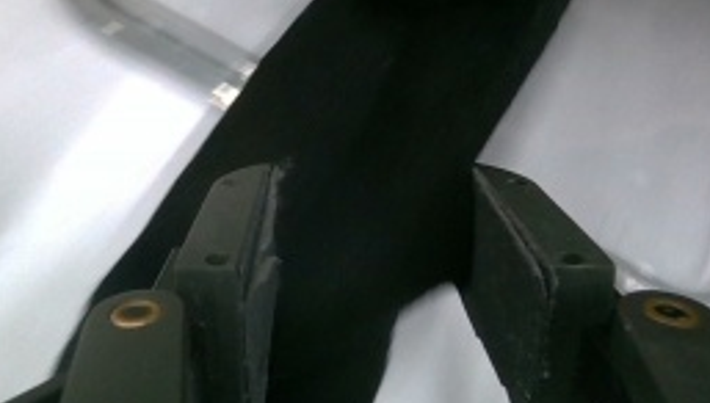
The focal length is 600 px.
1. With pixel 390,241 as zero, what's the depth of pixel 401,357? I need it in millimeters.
24 mm, approximately.
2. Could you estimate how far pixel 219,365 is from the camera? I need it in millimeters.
It's about 71 mm away.
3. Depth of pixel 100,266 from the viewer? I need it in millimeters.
It's about 122 mm away.
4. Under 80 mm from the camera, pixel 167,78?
No.
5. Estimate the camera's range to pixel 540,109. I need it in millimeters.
Its depth is about 162 mm.
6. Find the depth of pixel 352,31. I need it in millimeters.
136 mm or so.
